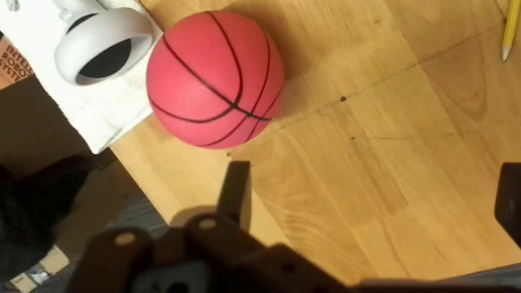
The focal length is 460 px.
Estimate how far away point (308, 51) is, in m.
0.43
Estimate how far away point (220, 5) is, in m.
0.44
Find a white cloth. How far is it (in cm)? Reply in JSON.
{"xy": [103, 107], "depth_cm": 53.1}
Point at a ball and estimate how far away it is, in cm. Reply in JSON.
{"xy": [215, 68], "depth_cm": 35.1}
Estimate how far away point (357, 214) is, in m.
0.50
